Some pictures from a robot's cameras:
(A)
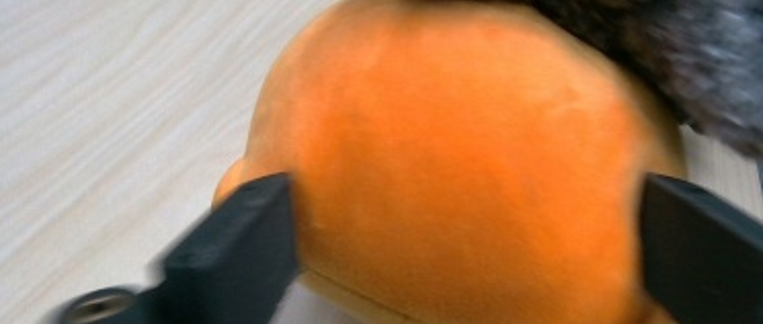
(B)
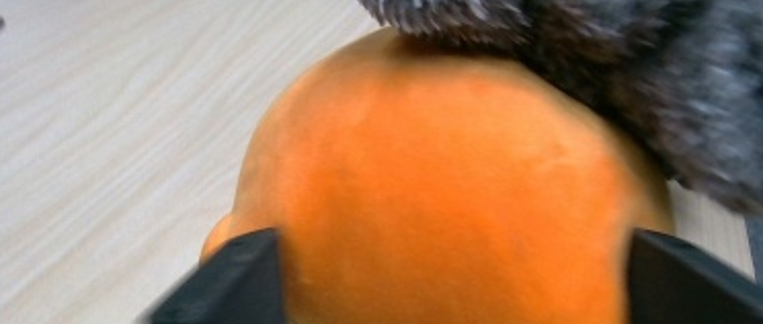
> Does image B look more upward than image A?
yes
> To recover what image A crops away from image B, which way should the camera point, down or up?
up
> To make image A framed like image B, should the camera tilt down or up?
up
